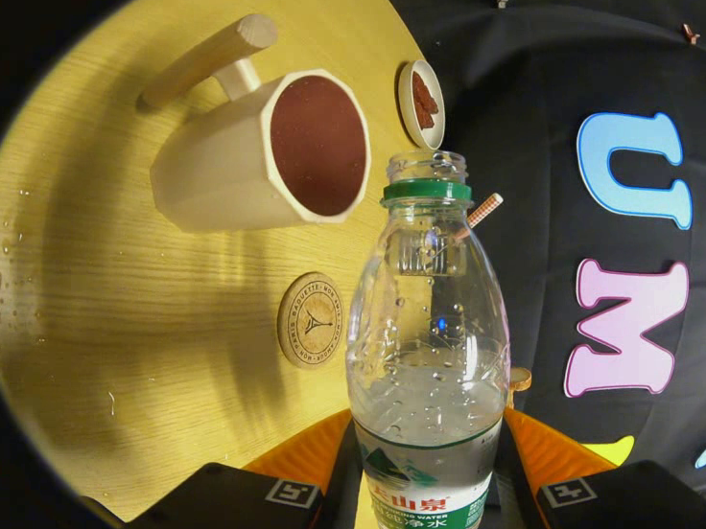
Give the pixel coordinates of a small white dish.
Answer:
[421, 104]

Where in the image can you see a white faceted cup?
(261, 157)

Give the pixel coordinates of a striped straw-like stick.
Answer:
[482, 208]

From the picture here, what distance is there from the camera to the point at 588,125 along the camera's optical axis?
19.53 inches

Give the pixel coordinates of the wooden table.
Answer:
(98,306)

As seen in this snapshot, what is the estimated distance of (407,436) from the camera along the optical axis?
8.9 cm

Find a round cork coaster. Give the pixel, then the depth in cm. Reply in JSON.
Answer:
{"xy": [309, 320], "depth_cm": 27.0}

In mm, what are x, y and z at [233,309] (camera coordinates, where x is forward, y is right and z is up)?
(210, -86, -34)

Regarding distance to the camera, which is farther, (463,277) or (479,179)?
(479,179)

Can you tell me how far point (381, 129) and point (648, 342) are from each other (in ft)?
2.351

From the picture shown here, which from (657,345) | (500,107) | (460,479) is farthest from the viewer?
(500,107)

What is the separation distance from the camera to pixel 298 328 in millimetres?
258

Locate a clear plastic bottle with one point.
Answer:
(426, 354)

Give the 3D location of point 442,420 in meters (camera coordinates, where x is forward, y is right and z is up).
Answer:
(0.087, 0.026, -0.058)

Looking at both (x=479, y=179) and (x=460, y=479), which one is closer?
(x=460, y=479)

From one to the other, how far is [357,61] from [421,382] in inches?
20.18

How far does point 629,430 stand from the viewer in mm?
424

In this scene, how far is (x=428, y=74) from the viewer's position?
0.553 meters

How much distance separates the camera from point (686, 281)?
1.236 ft

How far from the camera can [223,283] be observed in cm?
20.7

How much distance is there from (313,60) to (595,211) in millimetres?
602

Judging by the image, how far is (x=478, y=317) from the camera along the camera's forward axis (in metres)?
0.093

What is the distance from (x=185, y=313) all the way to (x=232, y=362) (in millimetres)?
52
